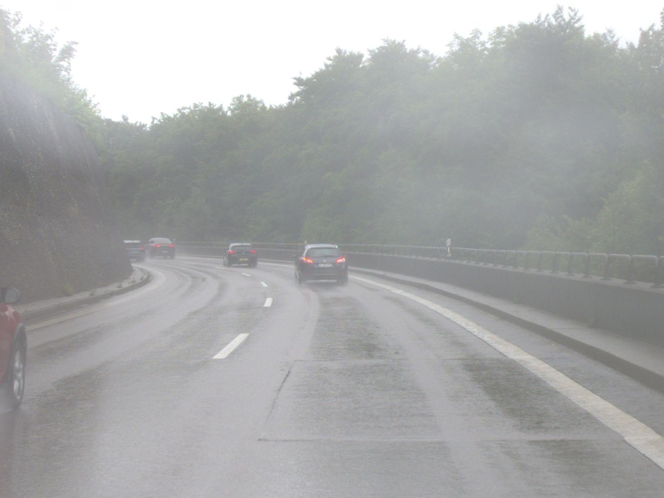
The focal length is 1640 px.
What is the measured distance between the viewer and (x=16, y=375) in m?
13.4

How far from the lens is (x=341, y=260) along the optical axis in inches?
2277

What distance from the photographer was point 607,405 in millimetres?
15141

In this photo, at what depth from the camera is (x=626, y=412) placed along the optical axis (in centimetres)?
1437

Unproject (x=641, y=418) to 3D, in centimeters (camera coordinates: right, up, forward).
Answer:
(261, -142, 1375)

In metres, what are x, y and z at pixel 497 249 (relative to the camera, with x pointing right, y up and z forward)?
(7.41, 0.00, 73.21)

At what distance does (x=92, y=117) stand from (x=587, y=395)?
167 ft

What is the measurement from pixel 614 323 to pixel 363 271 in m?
33.8

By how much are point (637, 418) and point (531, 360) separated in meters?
6.81

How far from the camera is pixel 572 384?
17.1 meters

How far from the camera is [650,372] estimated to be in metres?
17.2

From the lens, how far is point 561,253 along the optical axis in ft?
199

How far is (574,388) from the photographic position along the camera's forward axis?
652 inches

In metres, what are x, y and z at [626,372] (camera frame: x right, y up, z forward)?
(3.27, -1.37, 18.15)

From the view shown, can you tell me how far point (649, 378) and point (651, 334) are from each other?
4.18m

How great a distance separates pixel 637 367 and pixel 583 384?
1153 millimetres

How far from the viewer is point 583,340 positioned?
74.0 ft
